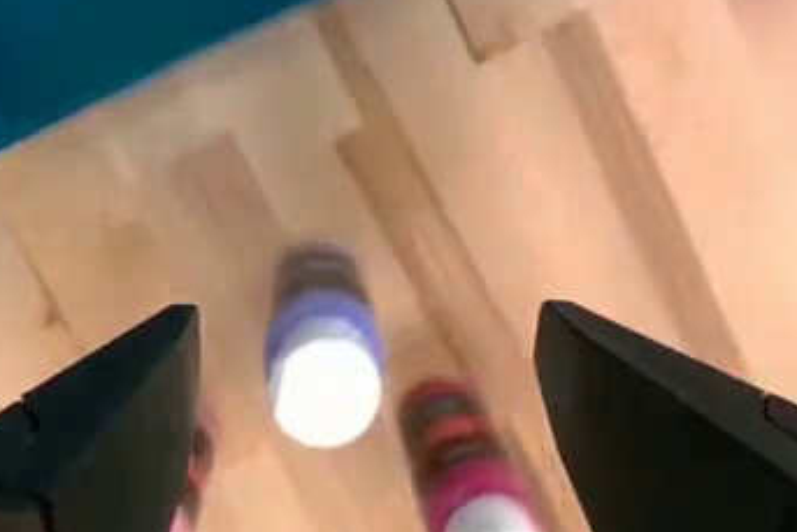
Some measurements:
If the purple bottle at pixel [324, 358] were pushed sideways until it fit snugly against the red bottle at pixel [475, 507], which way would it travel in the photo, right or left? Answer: right
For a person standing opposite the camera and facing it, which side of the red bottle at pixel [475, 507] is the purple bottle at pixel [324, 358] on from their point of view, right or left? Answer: right
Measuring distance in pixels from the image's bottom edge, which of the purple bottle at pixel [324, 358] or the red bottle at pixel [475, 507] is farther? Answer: the purple bottle
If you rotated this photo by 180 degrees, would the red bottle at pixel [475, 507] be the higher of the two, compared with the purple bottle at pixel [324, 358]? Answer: yes
